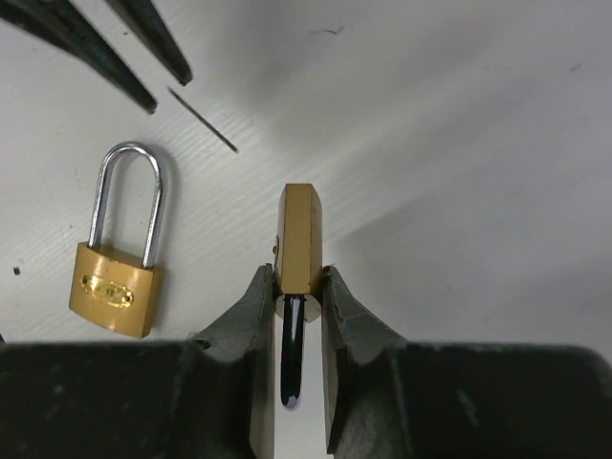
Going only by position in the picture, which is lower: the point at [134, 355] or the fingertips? the point at [134, 355]
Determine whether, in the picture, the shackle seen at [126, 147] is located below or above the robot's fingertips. above
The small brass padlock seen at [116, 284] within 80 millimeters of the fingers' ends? nope
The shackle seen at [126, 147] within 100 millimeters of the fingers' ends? nope
